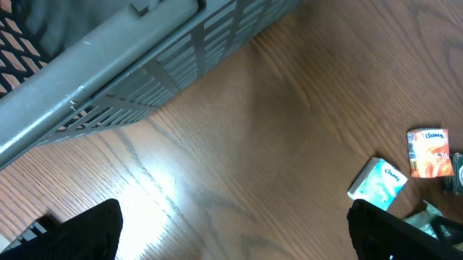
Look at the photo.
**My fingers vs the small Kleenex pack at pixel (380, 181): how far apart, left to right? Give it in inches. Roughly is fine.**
9 in right, more or less.

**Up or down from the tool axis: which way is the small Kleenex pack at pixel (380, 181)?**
Move down.

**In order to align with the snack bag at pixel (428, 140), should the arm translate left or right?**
Right.

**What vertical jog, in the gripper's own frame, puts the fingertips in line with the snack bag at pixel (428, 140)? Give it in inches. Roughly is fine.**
Move 4 in down.

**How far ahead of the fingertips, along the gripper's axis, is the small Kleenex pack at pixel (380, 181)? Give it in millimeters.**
Roughly 208 mm ahead of the tips.

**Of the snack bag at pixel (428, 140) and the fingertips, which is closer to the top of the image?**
The snack bag at pixel (428, 140) is closer to the top edge than the fingertips.

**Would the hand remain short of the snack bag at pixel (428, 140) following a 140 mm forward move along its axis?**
yep

